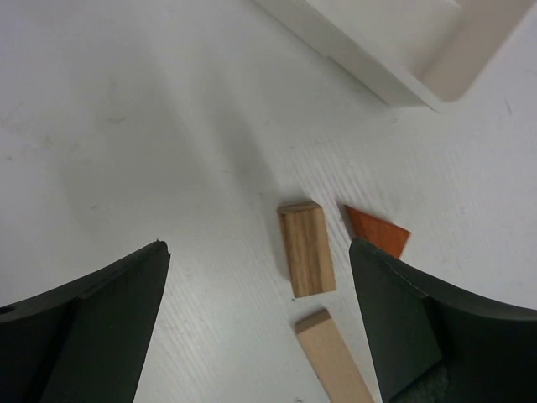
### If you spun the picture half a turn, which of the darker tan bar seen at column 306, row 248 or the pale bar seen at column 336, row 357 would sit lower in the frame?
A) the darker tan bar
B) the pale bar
A)

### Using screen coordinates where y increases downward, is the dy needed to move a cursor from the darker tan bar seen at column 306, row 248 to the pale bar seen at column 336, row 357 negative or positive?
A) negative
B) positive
B)

